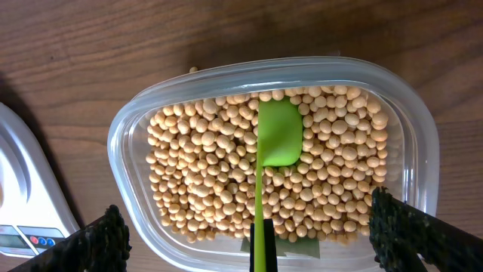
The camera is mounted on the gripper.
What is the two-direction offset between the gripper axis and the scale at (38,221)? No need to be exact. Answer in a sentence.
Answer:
Move the gripper 23 cm left and 13 cm down.
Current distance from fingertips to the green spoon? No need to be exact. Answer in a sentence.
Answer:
Distance is 5 cm.
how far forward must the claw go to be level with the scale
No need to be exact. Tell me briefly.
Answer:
13 cm along the approach axis.
